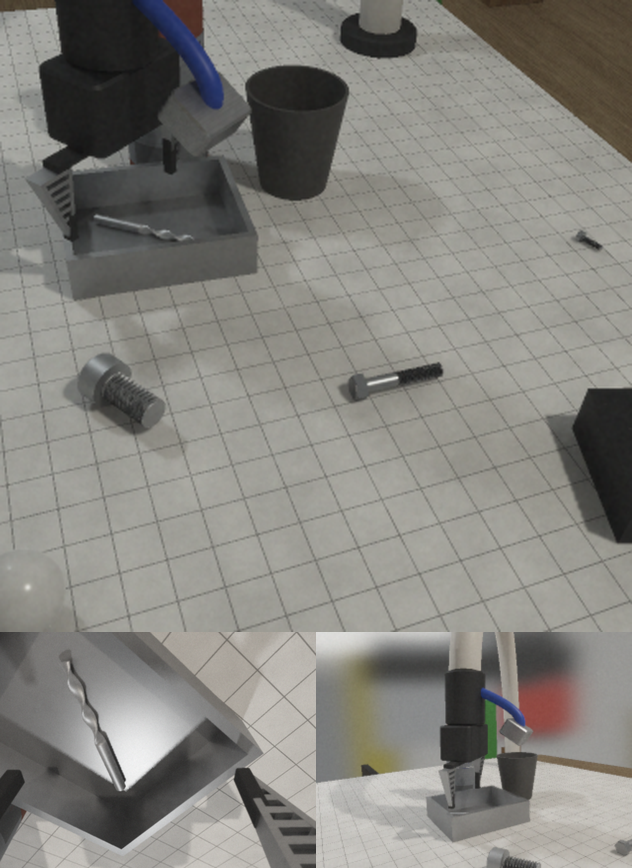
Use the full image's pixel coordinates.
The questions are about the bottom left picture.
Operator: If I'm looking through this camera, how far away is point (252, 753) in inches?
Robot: Around 5.0 inches
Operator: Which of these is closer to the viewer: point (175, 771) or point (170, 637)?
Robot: Point (170, 637)
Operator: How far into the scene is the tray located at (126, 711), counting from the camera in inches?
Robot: Around 5.9 inches
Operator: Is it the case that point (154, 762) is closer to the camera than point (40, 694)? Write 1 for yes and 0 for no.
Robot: 0
